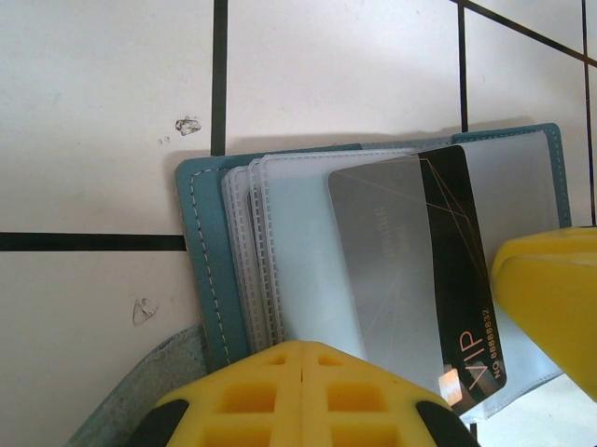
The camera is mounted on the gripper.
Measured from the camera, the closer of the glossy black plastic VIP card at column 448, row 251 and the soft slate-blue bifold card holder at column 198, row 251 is the soft slate-blue bifold card holder.
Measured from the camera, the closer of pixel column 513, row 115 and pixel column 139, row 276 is pixel column 139, row 276.
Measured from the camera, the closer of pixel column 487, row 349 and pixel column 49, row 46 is pixel column 49, row 46.
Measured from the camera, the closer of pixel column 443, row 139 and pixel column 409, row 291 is pixel column 409, row 291.
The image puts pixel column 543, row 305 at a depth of 10.0 cm.
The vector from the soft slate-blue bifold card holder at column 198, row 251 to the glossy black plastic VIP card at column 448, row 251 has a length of 7.8 cm.
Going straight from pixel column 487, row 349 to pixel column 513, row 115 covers 10.4 cm.
